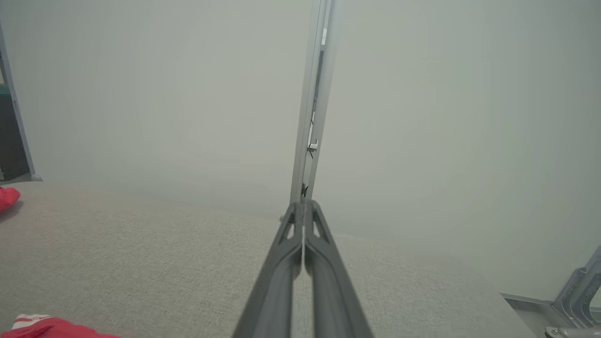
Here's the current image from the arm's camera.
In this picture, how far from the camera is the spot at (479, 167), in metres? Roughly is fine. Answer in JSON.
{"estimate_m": 0.66}

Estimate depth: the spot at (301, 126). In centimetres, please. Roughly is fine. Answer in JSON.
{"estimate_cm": 68}

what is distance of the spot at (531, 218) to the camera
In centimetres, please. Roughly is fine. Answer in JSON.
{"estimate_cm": 69}

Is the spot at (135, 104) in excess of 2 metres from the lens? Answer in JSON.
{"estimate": false}

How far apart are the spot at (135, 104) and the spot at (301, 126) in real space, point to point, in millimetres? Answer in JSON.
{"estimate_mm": 522}

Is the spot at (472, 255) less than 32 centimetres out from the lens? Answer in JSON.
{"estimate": false}

